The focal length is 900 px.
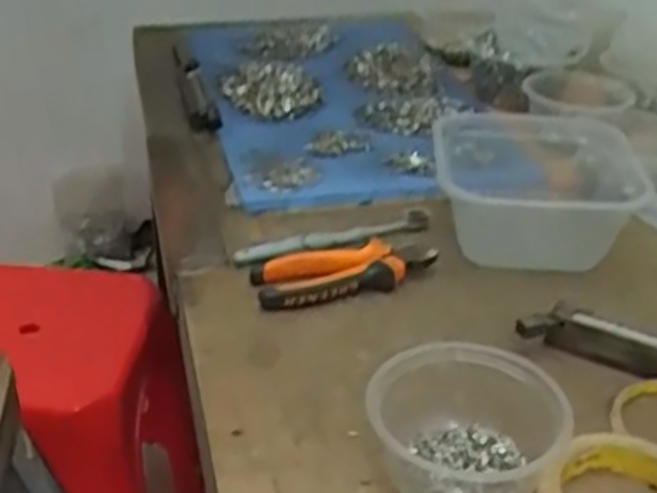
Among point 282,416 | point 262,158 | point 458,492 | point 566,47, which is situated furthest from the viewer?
point 566,47

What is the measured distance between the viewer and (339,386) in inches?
23.95

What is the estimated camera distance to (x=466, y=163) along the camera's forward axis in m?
0.873

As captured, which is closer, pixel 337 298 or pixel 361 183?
pixel 337 298

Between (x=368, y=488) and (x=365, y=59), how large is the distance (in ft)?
2.173

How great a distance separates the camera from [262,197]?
2.653 ft

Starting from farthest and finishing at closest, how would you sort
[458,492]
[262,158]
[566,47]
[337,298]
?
[566,47], [262,158], [337,298], [458,492]

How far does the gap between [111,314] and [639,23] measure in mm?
731

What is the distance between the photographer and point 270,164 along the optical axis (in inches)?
32.95

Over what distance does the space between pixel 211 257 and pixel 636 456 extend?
0.356 metres

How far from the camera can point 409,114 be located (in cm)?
97.6

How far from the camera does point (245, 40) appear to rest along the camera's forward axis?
112.1cm

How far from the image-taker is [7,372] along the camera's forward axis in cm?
66.5

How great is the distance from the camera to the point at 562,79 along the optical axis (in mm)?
987

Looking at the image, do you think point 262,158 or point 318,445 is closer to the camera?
point 318,445

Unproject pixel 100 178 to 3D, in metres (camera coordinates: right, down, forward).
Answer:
(-0.406, -0.121, 1.606)

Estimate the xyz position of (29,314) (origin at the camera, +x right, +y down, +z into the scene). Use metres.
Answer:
(-0.349, 0.079, 1.052)

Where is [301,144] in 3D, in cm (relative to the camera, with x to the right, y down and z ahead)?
(-2.7, -10.2, 89.8)

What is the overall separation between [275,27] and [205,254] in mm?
518

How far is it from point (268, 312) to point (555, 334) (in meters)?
0.209

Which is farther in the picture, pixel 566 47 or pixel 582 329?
pixel 566 47

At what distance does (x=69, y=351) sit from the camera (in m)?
1.092

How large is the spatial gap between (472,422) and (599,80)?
0.561 metres
